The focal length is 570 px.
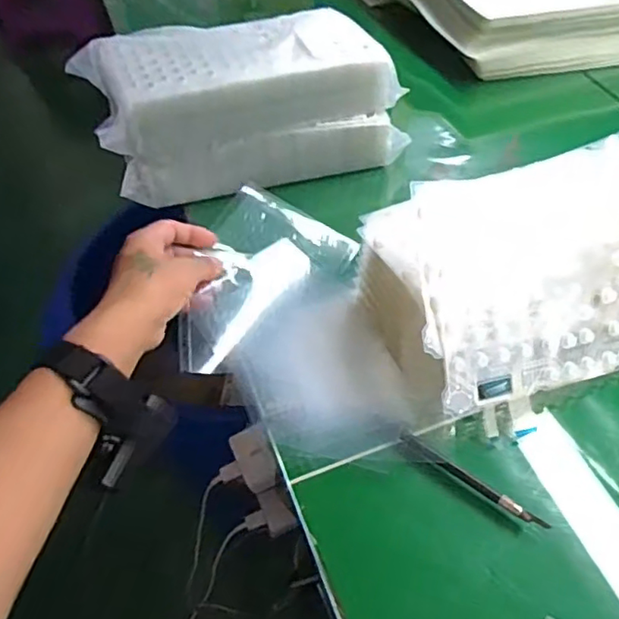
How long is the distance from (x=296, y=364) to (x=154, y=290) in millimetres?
117

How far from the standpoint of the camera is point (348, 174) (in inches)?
26.32

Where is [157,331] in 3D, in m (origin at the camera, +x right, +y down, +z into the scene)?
(-0.104, 0.019, 0.439)

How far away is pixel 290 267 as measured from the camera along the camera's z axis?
53.0cm

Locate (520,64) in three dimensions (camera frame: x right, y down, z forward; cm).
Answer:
(30.1, -33.9, 80.0)

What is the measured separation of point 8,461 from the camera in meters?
0.320

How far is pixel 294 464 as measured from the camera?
0.414m

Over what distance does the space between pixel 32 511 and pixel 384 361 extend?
0.857ft

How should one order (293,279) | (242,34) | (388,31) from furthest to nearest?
(388,31)
(242,34)
(293,279)

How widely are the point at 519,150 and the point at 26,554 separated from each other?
781 millimetres

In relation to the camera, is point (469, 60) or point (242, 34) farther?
point (469, 60)

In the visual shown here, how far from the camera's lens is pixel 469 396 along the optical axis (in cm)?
40.7

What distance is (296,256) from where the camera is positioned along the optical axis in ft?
1.780

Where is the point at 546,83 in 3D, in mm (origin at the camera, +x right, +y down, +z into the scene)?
(360, -335, 844)

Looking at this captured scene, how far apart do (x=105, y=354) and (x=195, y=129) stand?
27.8cm

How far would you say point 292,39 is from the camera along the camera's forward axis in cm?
58.7

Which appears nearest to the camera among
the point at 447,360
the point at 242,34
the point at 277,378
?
the point at 447,360

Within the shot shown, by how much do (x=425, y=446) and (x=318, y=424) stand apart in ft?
0.278

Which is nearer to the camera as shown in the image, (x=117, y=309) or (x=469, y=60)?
(x=117, y=309)

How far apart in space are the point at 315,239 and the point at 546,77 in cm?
52.7

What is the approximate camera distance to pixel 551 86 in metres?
0.839

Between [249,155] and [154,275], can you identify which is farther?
[249,155]

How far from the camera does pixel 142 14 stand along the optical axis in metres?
1.237
